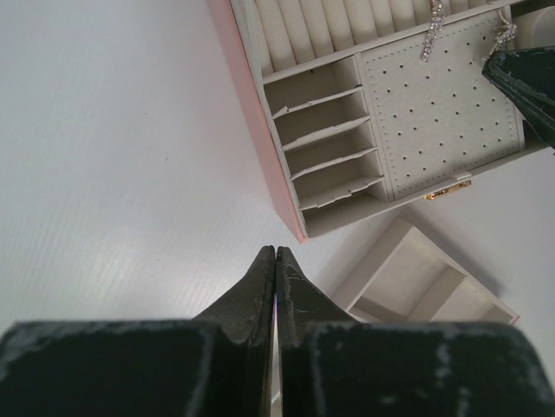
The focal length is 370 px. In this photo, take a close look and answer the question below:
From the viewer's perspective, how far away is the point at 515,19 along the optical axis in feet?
0.794

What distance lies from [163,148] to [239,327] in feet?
0.789

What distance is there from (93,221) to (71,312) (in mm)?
80

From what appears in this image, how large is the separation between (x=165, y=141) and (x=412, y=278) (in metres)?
0.259

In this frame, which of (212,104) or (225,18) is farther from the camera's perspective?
(212,104)

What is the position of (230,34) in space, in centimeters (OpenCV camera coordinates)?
(-3.1, -11.3, 24.1)

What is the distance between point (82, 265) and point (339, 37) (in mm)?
253

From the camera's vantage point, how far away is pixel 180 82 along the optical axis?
27.9cm

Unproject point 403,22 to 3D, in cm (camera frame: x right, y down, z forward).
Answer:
(7.9, -11.6, 23.0)

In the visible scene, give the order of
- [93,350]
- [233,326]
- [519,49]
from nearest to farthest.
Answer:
[93,350] → [233,326] → [519,49]

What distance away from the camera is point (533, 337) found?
0.422 meters

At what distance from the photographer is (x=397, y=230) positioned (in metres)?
0.333

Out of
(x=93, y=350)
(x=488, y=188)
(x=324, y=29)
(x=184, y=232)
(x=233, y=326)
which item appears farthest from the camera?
(x=488, y=188)

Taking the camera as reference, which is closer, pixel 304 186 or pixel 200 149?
pixel 304 186

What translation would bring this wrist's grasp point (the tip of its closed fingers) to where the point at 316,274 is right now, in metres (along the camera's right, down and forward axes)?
(0.036, 0.042, 0.192)

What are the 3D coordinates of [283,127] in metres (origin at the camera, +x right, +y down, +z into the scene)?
(0.004, -0.052, 0.237)

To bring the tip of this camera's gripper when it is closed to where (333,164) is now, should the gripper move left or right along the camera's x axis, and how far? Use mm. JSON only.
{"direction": "right", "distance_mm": 39}

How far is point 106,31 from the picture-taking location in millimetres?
260

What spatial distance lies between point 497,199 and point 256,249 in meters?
0.243

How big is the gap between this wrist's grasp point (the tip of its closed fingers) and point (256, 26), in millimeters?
139

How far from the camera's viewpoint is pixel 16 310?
29.4cm

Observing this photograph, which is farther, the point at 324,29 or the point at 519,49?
the point at 519,49

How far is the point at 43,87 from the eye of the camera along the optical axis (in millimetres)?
261

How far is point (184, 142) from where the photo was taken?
0.951ft

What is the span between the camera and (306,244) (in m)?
0.333

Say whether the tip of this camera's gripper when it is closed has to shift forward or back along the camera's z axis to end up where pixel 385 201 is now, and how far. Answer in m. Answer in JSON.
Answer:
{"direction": "forward", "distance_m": 0.102}

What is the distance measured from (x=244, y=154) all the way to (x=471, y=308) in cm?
28.6
